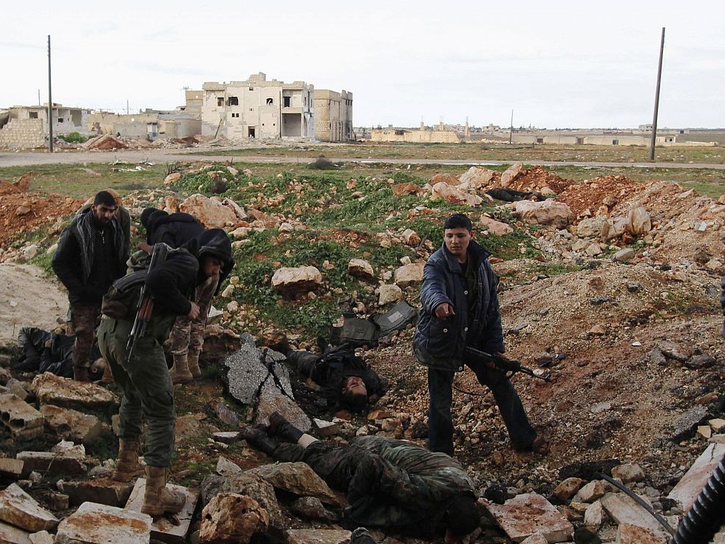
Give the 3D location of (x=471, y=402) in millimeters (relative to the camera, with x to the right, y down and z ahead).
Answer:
(978, 1184, 7616)

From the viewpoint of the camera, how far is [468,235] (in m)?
6.02

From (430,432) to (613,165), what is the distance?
25.0m

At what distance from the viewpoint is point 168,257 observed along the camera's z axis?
5.21 m

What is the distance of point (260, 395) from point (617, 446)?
318 centimetres

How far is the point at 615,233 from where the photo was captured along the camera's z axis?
13.4 meters

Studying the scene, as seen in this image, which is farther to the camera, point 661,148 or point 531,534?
point 661,148

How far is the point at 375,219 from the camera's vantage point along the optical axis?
14232 mm

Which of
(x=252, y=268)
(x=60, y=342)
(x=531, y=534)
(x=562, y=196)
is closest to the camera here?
(x=531, y=534)

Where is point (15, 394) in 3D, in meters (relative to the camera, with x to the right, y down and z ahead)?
(-2.87, 1.01, 6.66)

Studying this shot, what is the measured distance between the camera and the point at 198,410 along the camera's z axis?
24.2 feet

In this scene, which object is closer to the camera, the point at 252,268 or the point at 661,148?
the point at 252,268

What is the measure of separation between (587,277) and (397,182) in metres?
7.88

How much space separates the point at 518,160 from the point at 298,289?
25448 mm

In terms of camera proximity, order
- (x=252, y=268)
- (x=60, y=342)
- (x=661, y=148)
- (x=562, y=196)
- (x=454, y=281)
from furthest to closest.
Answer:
(x=661, y=148) > (x=562, y=196) > (x=252, y=268) > (x=60, y=342) > (x=454, y=281)

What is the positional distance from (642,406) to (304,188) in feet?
35.6

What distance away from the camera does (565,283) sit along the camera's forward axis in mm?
9636

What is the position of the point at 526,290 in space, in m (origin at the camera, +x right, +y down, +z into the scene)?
(1.95, 0.22, 10.17)

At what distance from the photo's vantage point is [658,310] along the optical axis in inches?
337

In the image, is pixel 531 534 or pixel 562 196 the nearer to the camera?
pixel 531 534

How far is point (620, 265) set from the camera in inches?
395

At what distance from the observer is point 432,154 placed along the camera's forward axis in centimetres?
4007

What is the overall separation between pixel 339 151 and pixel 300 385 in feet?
120
